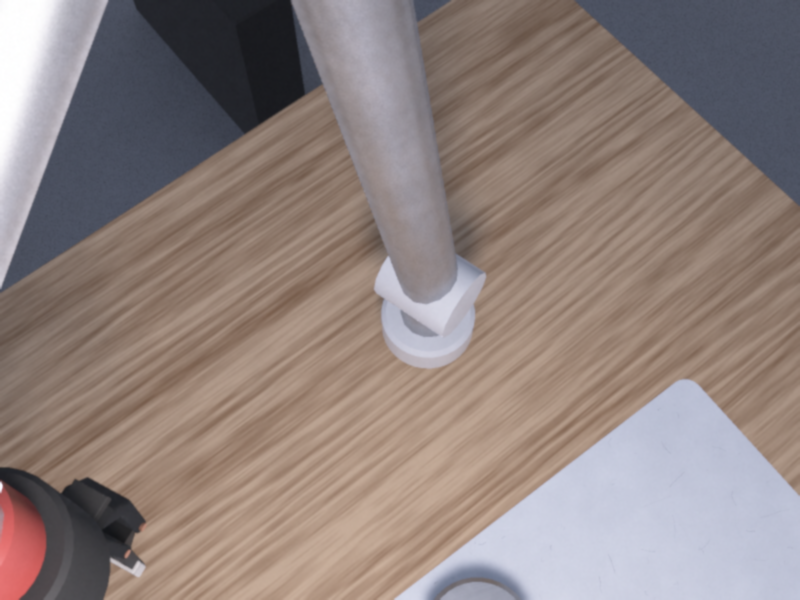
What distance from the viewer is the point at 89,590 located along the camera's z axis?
417mm

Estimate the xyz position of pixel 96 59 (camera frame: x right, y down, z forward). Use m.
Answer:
(-0.654, -0.518, 2.118)

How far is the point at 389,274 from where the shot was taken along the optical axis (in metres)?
0.763

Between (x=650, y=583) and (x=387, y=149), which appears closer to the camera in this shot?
(x=387, y=149)

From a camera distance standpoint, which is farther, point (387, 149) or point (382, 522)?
point (382, 522)

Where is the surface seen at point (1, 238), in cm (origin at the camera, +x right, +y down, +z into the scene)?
(-10.0, -1.6, 24.8)

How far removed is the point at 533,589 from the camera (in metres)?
0.780

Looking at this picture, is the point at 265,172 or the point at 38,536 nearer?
the point at 38,536

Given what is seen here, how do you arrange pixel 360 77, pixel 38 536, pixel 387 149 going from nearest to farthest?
pixel 38 536 → pixel 360 77 → pixel 387 149

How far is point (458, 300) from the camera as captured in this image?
747 mm

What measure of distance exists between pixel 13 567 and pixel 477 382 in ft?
1.749

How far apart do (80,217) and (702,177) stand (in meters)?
1.388

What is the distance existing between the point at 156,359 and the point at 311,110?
28.7 centimetres

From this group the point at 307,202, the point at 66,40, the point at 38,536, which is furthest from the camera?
the point at 307,202

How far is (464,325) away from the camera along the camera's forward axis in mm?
833

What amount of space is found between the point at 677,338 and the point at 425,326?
0.231 meters

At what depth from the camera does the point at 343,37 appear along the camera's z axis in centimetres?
37.4

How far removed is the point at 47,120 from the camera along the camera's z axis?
0.780 feet

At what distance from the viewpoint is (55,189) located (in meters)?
1.990

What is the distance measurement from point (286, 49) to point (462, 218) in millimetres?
971

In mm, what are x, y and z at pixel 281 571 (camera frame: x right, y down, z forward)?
(-95, 217, 786)

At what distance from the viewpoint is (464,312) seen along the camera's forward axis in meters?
0.793

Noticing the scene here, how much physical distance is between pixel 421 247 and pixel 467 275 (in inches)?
5.39
